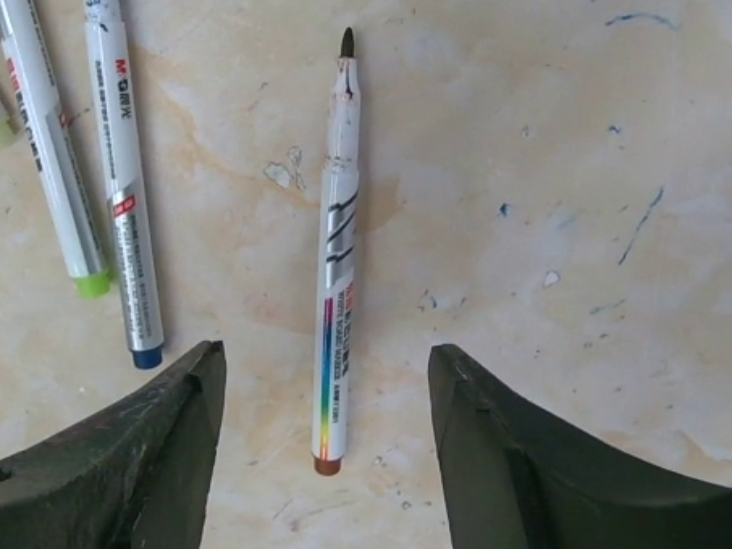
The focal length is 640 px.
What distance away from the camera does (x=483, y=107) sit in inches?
6.64

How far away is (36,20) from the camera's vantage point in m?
0.16

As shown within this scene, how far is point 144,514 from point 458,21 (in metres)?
0.13

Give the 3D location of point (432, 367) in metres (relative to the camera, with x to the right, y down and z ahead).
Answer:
(0.016, 0.022, 0.152)

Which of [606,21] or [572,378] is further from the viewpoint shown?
[572,378]

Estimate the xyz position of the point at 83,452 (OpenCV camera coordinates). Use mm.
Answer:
(-36, 23, 80)

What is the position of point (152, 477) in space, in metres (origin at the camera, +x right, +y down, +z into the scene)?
(-0.029, 0.028, 0.086)

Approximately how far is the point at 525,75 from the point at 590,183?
3.5 cm

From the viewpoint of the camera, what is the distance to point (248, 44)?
16.3 centimetres

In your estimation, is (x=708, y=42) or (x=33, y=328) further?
(x=33, y=328)

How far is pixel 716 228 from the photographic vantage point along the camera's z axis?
18.0 cm

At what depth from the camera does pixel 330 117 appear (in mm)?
166

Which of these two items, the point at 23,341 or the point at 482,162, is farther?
the point at 23,341

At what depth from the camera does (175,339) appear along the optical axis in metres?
0.20

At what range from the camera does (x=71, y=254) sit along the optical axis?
0.580 ft

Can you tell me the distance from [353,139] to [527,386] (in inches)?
3.78

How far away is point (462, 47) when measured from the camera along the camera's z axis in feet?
0.53

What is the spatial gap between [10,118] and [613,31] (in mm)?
163

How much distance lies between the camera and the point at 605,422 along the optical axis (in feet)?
0.68

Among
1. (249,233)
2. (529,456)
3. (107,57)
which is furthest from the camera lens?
(249,233)

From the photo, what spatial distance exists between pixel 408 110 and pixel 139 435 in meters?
0.11

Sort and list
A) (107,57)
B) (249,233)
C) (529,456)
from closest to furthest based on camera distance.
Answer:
(529,456), (107,57), (249,233)

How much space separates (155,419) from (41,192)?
0.12m
